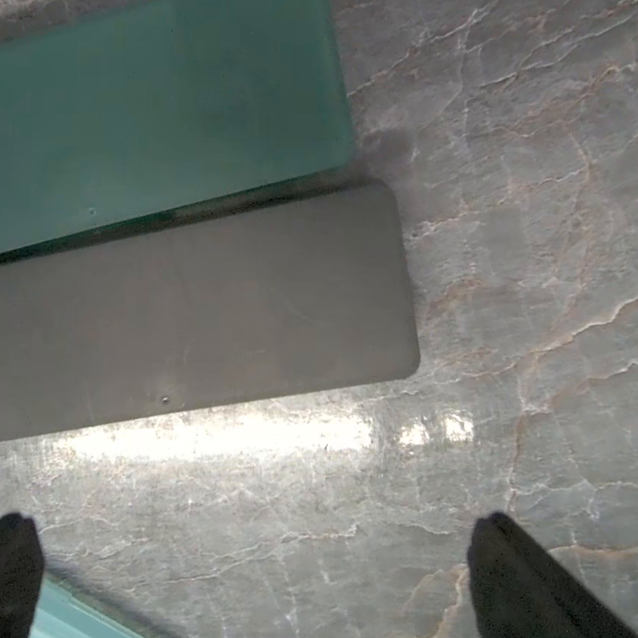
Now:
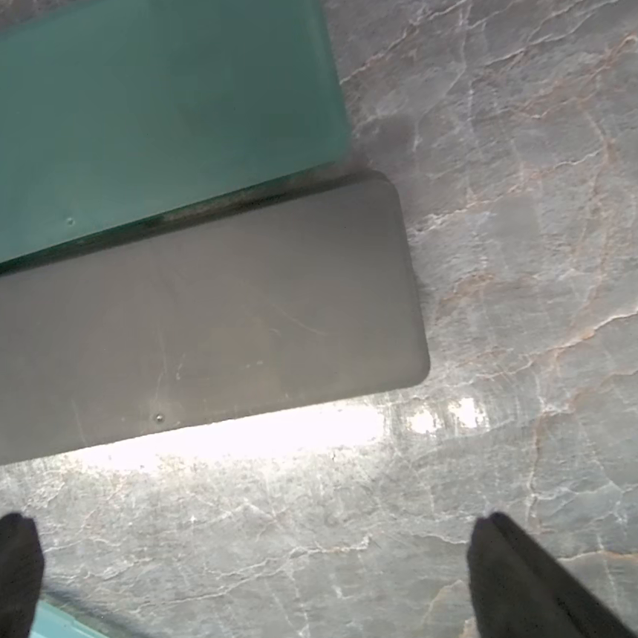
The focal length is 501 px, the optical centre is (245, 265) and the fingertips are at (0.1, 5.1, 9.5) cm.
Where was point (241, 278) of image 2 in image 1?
[247, 271]
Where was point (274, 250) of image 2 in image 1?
[279, 248]
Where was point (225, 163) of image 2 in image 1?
[236, 165]
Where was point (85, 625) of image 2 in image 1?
[81, 602]
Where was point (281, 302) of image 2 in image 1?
[285, 295]
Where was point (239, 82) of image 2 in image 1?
[254, 90]
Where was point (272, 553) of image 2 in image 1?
[264, 538]
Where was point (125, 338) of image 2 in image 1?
[137, 323]
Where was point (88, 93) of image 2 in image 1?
[115, 94]
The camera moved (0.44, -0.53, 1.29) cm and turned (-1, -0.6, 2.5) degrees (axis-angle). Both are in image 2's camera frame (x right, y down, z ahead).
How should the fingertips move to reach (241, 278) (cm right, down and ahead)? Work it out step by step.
Same point in image 1: (247, 271)
Lens distortion: small
Corrected for the turn = (247, 271) rotated by (1, 0.6, -2.5) degrees = (252, 262)
Parallax in y = 262 - 278 = -16 px
Pixels from centre = 262 - 265 = -3 px
Depth = (focal length * move down - pixels from centre * move ahead) / parallax = (501 * (-0.53) - (-3) * 1.29) / (-16) = (-265.53 - (-3.87)) / (-16) = -261.66 / (-16) = 16.4 cm
Right of the camera = (x - centre x) * depth / focal length = (241 - 245) * 16.4 / 501 = -0.1 cm
Down from the camera = (y - centre y) * depth / focal length = (278 - 265) * 16.4 / 501 = 0.4 cm
From the fingertips = (right, down, depth) - fingertips = (-0.1, 0.4, 16.4) - (0.1, 5.1, 9.5) = (-0.2, -4.7, 6.9) cm
If I closed now, would that point be between the fingertips? no
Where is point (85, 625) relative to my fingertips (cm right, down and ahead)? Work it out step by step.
Same point in image 1: (81, 602)
Lens distortion: small
Corrected for the turn = (81, 602) rotated by (1, 0.6, -2.5) degrees = (103, 595)
Parallax in y = 595 - 625 = -30 px
Pixels from centre = 595 - 265 = 330 px
Depth = (focal length * move down - pixels from centre * move ahead) / parallax = (501 * (-0.53) - 330 * 1.29) / (-30) = (-265.53 - 425.7) / (-30) = -691.23 / (-30) = 23.0 cm
Right of the camera: about -7.5 cm
Down from the camera: about 15.5 cm
From the fingertips = (right, down, depth) - fingertips = (-7.5, 15.5, 23.0) - (0.1, 5.1, 9.5) = (-7.6, 10.4, 13.5) cm
If I closed now, would that point be between the fingertips? no
